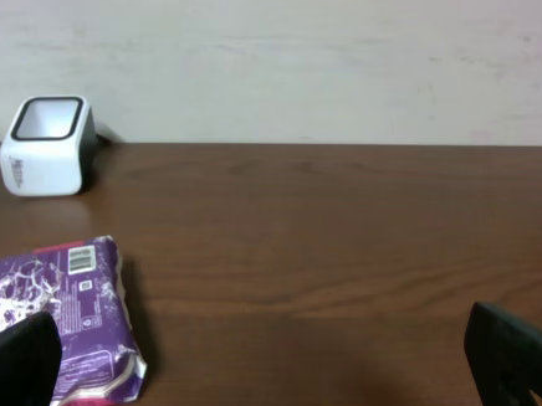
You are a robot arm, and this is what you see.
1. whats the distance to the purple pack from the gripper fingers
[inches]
8.5 inches
